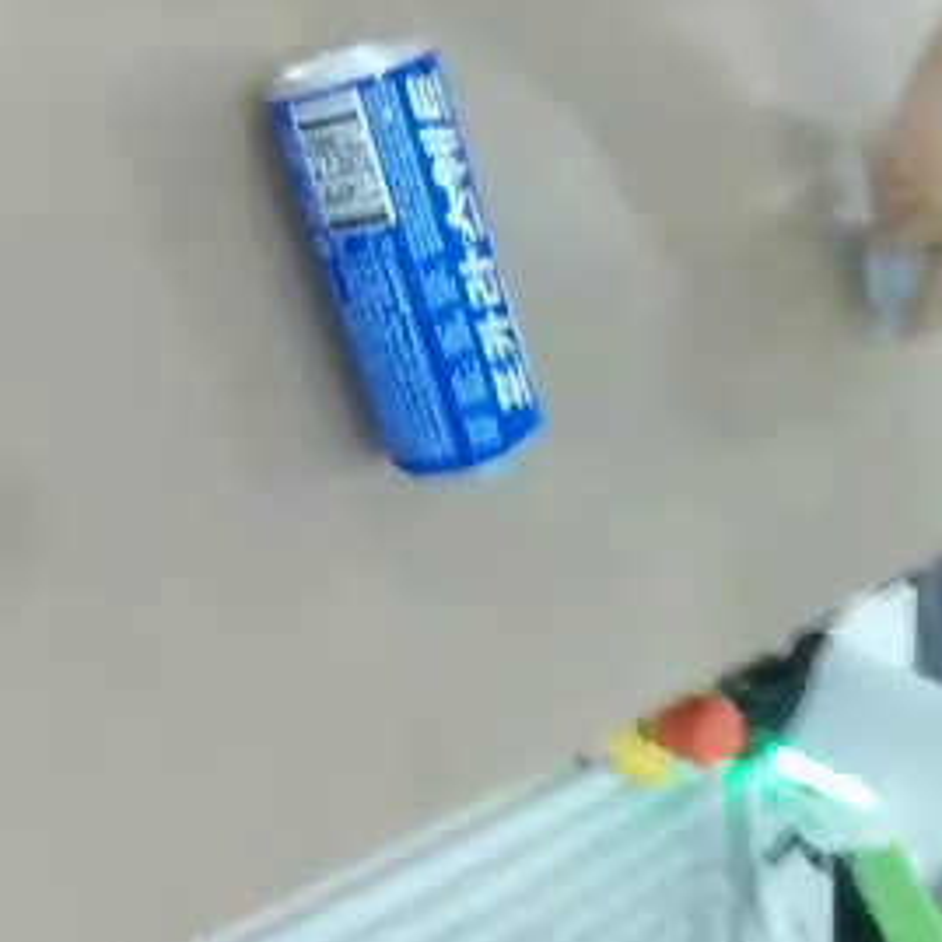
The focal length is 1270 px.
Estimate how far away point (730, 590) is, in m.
0.644
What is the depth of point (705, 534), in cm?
61.4
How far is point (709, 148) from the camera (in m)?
0.554
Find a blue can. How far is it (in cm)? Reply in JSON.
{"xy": [365, 110], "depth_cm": 36.7}
